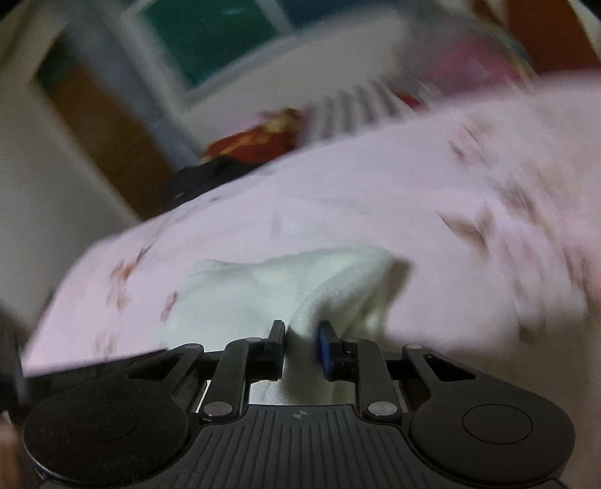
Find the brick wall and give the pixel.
No brick wall visible.
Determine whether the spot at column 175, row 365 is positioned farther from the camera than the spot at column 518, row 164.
Nope.
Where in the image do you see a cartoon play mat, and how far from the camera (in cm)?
Can't see any cartoon play mat.
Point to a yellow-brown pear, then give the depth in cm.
Not found.
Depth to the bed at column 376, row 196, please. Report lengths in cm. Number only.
26.4
